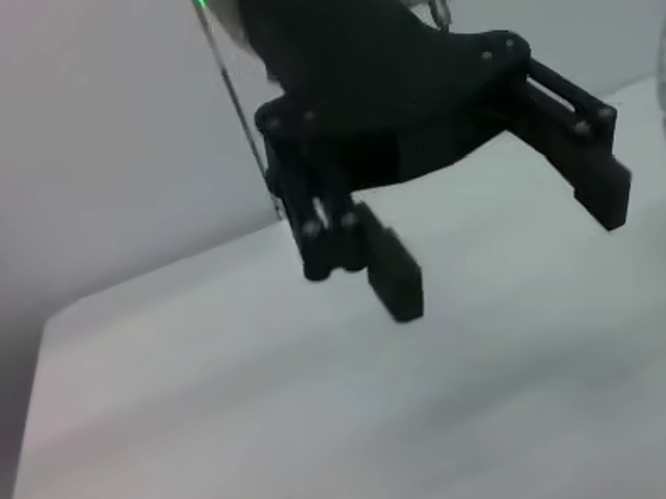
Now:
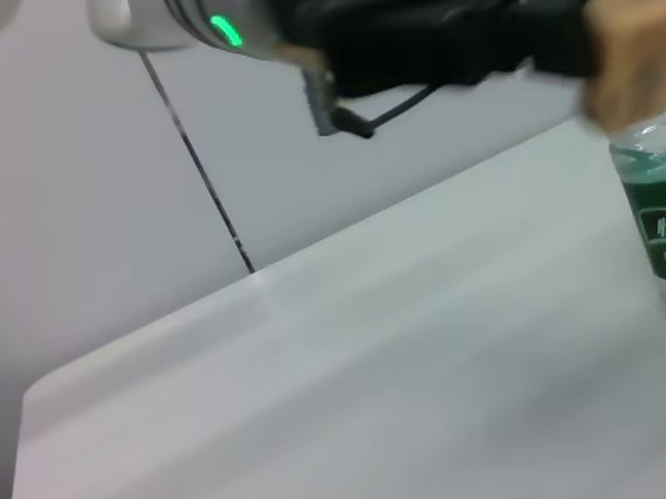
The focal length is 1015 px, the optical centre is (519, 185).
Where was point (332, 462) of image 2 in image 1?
[352, 415]
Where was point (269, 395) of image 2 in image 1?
[296, 342]
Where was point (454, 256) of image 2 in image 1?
[492, 219]
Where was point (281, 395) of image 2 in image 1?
[307, 343]
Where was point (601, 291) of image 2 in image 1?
[639, 268]
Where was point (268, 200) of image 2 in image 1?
hidden
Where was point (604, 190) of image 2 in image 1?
[650, 166]
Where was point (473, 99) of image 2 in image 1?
hidden
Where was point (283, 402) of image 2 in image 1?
[308, 350]
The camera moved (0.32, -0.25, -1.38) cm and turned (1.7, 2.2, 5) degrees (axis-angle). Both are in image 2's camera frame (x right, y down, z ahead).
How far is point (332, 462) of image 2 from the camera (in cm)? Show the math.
Match in image 1: (352, 415)
Lens distortion: small
Without the rotation = (352, 415) rotated by (-1.7, -2.2, -5) degrees = (333, 464)
Shift in y = 464 - 462 = 2 px, too small to triangulate
Depth by eye ≈ 51.1 cm
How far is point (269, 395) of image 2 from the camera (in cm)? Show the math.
Match in image 1: (296, 342)
Lens distortion: small
Without the rotation = (296, 342) rotated by (-1.7, -2.2, -5) degrees = (270, 395)
Shift in x = 270 - 269 = 1 px, too small to triangulate
Depth by eye ≈ 61.3 cm
